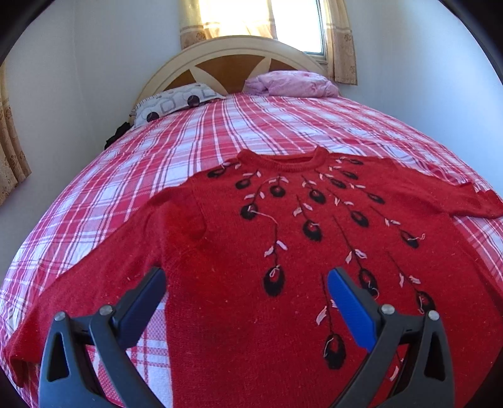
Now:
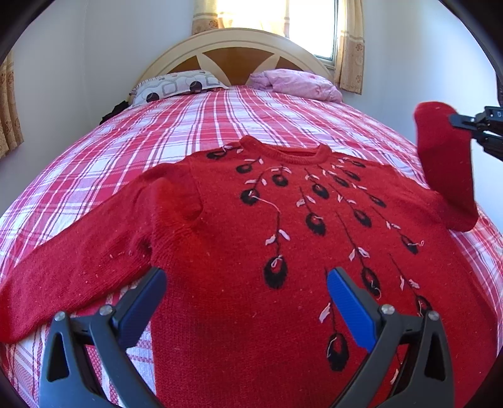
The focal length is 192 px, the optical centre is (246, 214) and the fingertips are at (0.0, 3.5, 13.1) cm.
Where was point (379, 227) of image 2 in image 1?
[377, 226]
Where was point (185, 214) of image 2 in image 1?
[190, 235]
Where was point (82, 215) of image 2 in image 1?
[98, 243]
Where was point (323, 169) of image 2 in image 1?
[320, 173]
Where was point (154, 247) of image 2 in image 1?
[165, 268]
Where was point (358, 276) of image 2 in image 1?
[355, 278]
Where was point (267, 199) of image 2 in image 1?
[265, 212]
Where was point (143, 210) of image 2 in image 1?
[153, 234]
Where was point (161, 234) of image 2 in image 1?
[169, 256]
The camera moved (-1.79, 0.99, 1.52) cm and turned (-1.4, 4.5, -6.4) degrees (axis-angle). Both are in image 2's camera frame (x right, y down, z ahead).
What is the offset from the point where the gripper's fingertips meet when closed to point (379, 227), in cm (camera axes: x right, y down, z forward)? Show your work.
In image 1: (377, 226)
Lens distortion: too large to triangulate
Depth ≈ 18.4 cm
Right of the camera ≈ 15.5 cm
Down from the camera ≈ 1.6 cm
Offset = (right, down, depth) − fingertips = (15.5, 1.6, 18.4) − (0.0, 3.5, 13.1) = (15.5, -1.9, 5.3) cm
Would the fingertips close on that exact spot? no
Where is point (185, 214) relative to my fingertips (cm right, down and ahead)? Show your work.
In image 1: (190, 235)
Lens distortion: small
Corrected for the turn = (190, 235) rotated by (1.4, -4.5, 6.4) degrees = (172, 223)
Disparity in x = 172 − 185 = -13 px
Pixels from centre = 172 − 246 = -74 px
Depth = (focal length × move right − pixels from centre × move ahead) / disparity = (192 × (-1.79) − (-74) × 1.52) / (-13) = (-343.68 − (-112.48)) / (-13) = -231.2 / (-13) = 17.8 cm
Right of the camera ≈ -5.9 cm
Down from the camera ≈ 0.0 cm
Offset = (right, down, depth) − fingertips = (-5.9, 0.0, 17.8) − (0.0, 3.5, 13.1) = (-5.9, -3.5, 4.7) cm
Would the fingertips close on that exact spot? no
